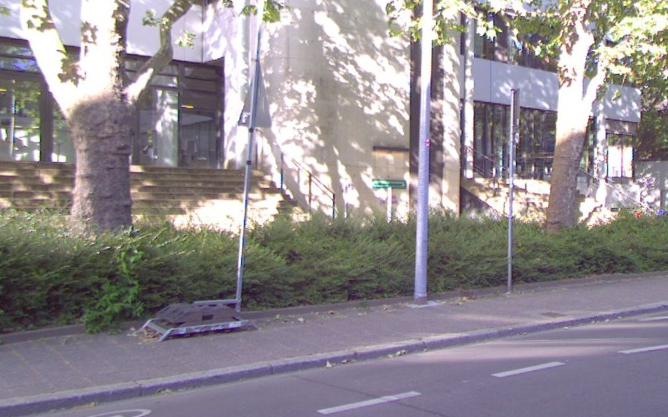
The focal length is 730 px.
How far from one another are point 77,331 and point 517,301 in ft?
19.6

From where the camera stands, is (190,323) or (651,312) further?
(651,312)

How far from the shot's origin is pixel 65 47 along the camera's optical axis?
9284 mm

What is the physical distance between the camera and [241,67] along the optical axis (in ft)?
62.5

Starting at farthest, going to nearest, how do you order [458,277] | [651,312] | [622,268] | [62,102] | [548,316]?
[622,268] > [458,277] > [651,312] > [548,316] > [62,102]

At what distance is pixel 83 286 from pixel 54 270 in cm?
46

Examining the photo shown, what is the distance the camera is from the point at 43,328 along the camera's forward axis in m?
7.80

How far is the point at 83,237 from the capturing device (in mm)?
8331

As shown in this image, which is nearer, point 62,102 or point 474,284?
point 62,102

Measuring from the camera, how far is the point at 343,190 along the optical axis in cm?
1962

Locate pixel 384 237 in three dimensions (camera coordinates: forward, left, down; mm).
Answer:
(11745, -837, 449)

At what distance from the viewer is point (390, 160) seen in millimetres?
20555

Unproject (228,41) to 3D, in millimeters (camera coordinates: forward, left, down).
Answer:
(21052, 2947, -4578)

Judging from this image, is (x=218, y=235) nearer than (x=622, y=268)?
Yes

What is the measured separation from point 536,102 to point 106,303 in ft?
86.4

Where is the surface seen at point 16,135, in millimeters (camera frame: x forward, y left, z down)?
(23189, 9560, -2155)

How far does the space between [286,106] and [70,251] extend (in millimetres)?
11729

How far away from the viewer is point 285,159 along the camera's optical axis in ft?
63.2

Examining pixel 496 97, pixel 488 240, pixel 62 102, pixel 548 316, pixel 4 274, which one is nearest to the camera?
pixel 4 274

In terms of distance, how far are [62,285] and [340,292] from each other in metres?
3.50

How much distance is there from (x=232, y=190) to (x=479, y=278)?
789 cm

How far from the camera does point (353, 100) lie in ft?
65.0

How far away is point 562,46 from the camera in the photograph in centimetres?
1345
